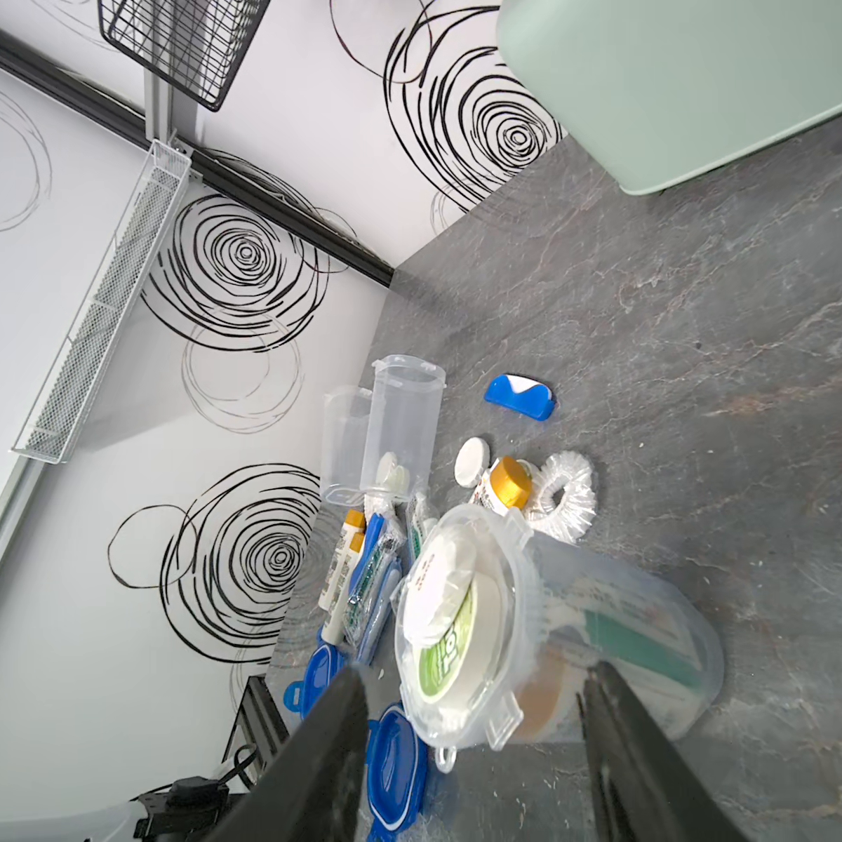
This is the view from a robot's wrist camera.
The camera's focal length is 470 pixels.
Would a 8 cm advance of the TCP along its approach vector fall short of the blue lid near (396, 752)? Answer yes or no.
Yes
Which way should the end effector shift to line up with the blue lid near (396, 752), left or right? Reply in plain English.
From what I can see, left.
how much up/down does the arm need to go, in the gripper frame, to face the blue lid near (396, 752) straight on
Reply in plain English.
You need 33 cm down.
